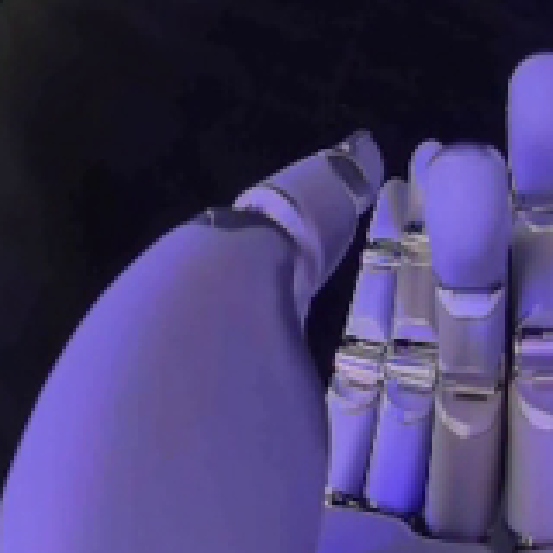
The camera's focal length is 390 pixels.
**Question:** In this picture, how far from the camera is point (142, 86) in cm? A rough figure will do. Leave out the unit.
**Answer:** 77

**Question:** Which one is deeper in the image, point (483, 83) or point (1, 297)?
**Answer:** point (1, 297)

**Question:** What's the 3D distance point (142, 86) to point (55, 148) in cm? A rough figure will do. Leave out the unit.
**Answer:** 24

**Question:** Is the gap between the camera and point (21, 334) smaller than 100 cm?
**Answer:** yep

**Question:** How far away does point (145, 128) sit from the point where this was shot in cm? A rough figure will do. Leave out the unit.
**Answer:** 75

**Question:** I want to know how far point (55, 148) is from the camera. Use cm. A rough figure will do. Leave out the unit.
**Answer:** 79

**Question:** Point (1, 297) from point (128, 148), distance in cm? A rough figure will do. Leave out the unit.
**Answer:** 40

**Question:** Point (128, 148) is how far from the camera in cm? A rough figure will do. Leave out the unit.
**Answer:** 75

